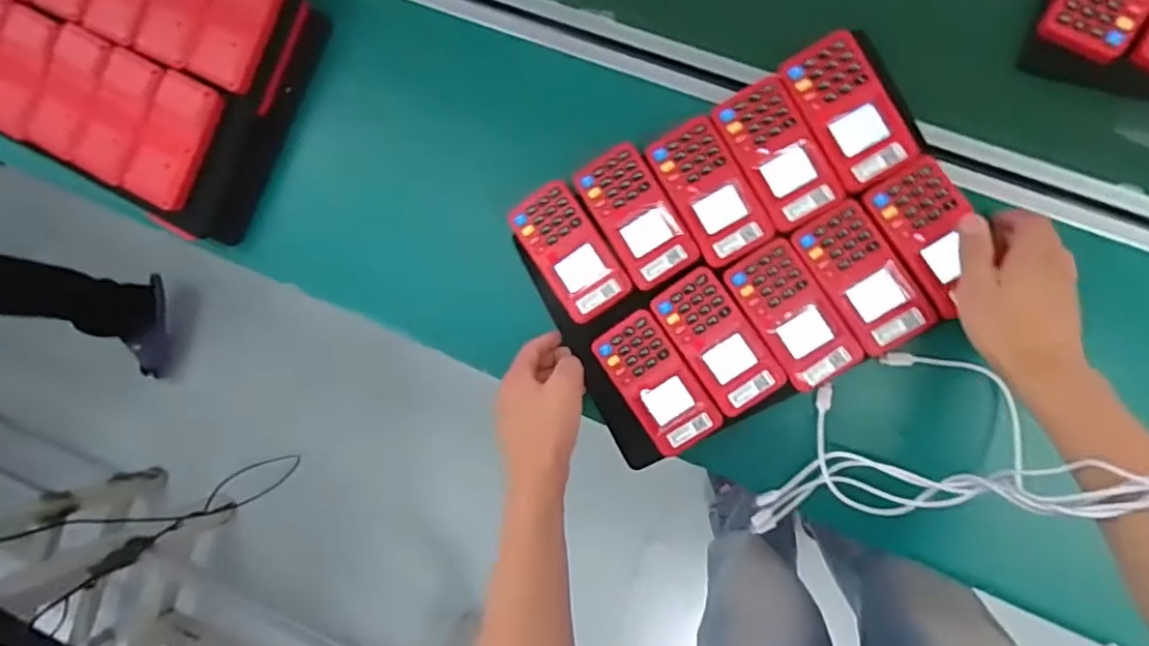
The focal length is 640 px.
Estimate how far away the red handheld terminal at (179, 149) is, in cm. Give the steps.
Edge pixels: (198, 81), (148, 203)
Actual span ≈ 12.2 cm
Apparent span = √((198 - 148)² + (203 - 81)²) = 132 px
Distance from the camera = focal length · actual span / apparent span = 640 · 12.2 / 132 = 59.2 cm
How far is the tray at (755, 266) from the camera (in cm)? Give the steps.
Edge pixels: (565, 346), (929, 156)
Actual span ≈ 35.2 cm
Apparent span = √((929 - 565)² + (346 - 156)²) = 411 px
Distance from the camera = focal length · actual span / apparent span = 640 · 35.2 / 411 = 54.8 cm
